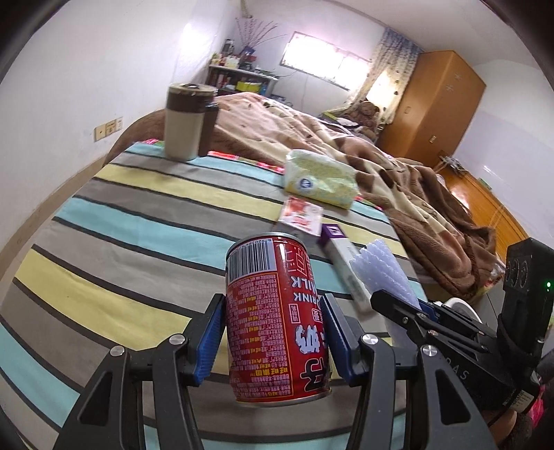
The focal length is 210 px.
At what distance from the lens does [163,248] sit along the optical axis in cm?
20.4

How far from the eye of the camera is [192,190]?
0.28m

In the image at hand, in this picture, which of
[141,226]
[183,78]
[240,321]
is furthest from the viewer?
[183,78]

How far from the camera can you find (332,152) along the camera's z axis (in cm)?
82.5

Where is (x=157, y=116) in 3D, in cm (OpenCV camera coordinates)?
(-35.6, -38.5, 48.9)

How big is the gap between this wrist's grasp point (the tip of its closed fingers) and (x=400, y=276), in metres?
0.11

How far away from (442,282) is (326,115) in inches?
82.92

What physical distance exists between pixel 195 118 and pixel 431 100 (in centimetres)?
219.3

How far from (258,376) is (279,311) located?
31 mm

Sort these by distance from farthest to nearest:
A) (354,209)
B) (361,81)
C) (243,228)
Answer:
1. (361,81)
2. (354,209)
3. (243,228)

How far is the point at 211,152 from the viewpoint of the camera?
1.290 ft

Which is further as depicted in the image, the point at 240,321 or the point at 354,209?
the point at 354,209

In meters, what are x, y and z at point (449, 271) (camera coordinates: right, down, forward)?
(0.642, 0.103, 0.581)

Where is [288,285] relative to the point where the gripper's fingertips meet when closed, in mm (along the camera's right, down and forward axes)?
(7, -15, -31)

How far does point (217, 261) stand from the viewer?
218 millimetres

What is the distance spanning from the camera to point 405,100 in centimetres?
168.7

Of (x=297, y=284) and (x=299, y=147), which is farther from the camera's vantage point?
(x=299, y=147)

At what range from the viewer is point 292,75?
1.96 meters

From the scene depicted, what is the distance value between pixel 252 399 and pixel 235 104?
1.06 metres

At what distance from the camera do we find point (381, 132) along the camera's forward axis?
7.207 feet

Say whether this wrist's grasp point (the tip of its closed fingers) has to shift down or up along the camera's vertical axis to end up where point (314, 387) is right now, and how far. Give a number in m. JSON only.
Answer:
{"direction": "down", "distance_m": 0.028}

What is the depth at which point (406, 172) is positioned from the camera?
95.8 centimetres

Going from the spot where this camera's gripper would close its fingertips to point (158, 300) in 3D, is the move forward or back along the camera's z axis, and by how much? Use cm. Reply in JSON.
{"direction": "forward", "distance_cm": 3.4}

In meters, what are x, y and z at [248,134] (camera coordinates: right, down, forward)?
(-0.083, -0.337, 0.599)

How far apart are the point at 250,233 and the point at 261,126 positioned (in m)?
0.65

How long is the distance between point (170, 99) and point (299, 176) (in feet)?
0.85

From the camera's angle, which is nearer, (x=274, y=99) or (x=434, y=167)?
(x=434, y=167)
